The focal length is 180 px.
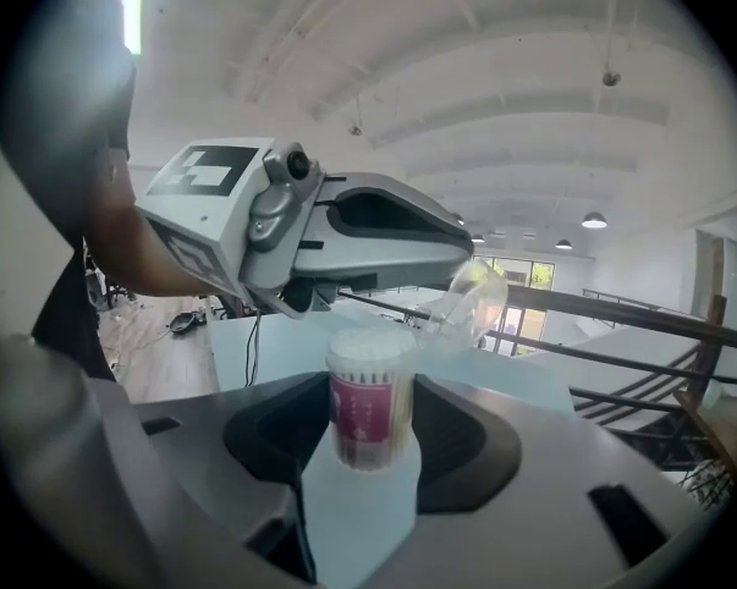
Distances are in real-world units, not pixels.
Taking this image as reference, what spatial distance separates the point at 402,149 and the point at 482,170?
2044mm

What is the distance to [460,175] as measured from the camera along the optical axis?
3965mm

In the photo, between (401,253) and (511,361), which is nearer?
(401,253)

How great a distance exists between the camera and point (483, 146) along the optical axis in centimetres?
274.4

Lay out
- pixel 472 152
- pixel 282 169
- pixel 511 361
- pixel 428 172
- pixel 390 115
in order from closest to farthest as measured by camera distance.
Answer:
1. pixel 282 169
2. pixel 511 361
3. pixel 390 115
4. pixel 472 152
5. pixel 428 172

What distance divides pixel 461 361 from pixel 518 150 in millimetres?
4576

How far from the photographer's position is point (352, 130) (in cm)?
208.6

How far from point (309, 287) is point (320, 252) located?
40 mm

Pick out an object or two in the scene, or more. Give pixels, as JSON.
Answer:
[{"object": "white swabs", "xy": [373, 341]}, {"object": "container", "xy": [368, 390]}]

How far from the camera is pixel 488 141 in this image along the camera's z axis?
256.4 cm

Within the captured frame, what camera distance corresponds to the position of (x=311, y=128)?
272.9 cm

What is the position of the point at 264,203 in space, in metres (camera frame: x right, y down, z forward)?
(-0.061, -0.052, 0.091)

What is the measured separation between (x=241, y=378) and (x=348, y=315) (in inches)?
26.32

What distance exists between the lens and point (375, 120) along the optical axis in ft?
8.756

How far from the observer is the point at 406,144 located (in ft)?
10.835

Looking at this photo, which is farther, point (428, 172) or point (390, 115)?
point (428, 172)

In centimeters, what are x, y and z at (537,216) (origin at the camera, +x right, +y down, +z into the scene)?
(555.9, -248.4, 442.6)

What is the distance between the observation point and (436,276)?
0.106 m
